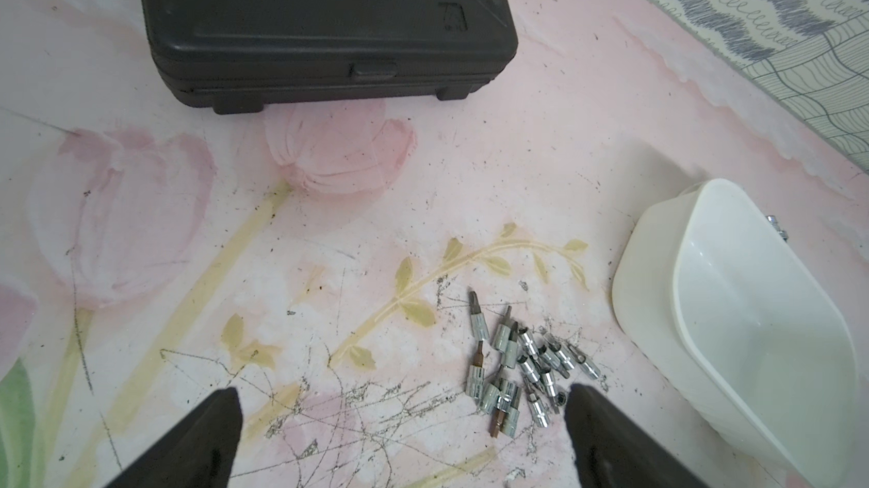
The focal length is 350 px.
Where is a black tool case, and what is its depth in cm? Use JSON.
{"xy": [297, 5], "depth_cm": 19.0}
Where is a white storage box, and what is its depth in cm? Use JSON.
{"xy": [727, 313], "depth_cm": 37.3}
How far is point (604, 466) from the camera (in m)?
0.082
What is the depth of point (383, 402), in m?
0.230
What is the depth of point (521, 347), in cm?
27.4
